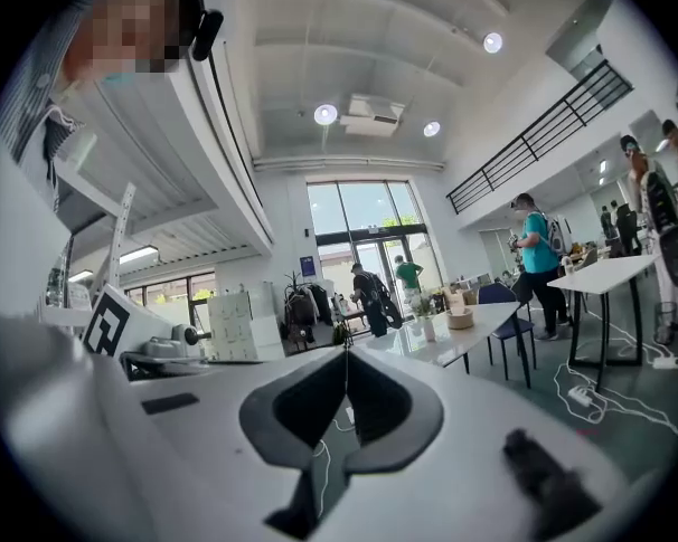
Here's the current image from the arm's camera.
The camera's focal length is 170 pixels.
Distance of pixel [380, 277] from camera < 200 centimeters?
No
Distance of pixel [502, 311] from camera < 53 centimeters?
No
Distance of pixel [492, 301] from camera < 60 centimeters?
No
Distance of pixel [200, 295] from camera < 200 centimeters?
No
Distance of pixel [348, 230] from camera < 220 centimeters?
No
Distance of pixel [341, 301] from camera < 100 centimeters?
No
